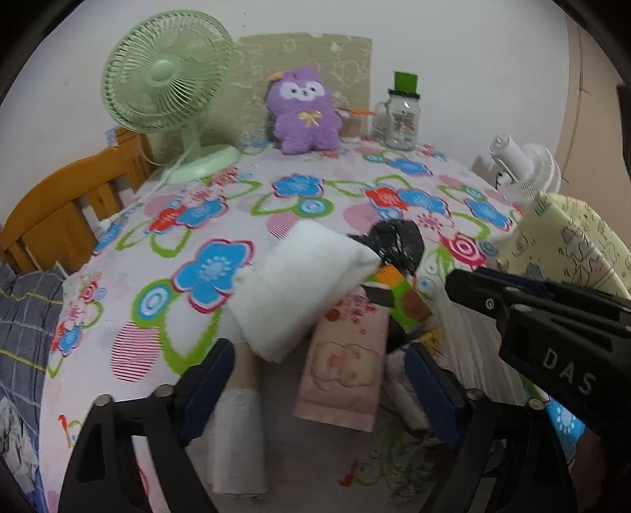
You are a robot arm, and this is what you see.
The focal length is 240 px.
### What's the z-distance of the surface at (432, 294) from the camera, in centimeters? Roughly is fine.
19

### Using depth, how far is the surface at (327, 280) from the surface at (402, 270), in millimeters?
71

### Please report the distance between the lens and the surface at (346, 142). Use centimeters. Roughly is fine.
49

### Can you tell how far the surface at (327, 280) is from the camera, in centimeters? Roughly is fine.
14

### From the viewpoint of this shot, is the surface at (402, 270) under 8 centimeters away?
no

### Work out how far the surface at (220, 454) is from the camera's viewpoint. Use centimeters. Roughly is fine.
10

